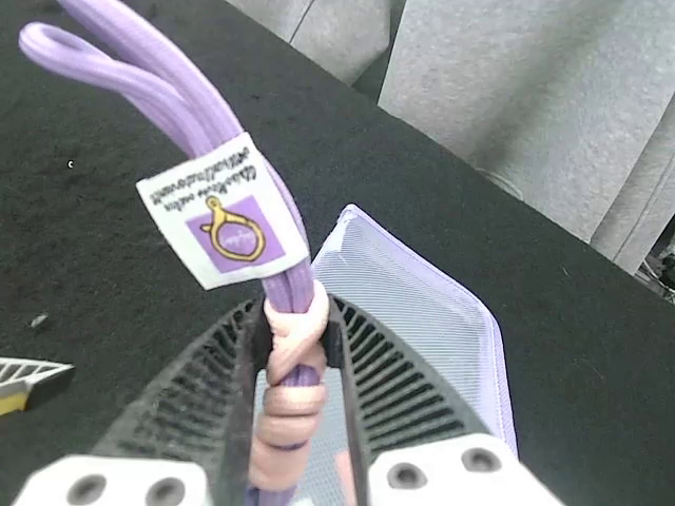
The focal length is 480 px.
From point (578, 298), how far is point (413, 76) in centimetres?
35.9

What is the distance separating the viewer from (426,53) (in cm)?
56.9

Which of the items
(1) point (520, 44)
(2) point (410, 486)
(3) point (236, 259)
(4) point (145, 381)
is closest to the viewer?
(2) point (410, 486)

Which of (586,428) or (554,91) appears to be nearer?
(586,428)

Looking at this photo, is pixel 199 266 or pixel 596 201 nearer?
pixel 199 266

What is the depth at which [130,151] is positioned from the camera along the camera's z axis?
35.2 centimetres

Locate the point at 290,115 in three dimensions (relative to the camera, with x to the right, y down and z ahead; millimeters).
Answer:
(-34, -109, 393)

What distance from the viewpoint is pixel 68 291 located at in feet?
0.913

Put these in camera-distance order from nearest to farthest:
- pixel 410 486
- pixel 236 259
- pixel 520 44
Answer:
pixel 410 486 < pixel 236 259 < pixel 520 44

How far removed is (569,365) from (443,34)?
0.400 metres

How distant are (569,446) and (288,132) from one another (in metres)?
0.287

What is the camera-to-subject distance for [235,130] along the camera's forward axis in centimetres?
10.0

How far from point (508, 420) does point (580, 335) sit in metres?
0.091

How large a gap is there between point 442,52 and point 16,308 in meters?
0.499

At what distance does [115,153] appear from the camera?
0.349m

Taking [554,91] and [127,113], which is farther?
[554,91]

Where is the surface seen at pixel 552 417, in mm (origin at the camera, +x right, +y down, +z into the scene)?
(130, 100, 285)

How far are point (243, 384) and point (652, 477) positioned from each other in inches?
11.23

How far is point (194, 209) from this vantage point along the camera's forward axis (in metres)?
0.101

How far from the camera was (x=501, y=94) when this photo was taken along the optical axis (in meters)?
0.585

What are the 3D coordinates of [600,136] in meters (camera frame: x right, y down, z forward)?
(0.297, -0.123, 0.532)

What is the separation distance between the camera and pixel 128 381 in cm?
25.4

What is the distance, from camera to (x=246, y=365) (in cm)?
10.4
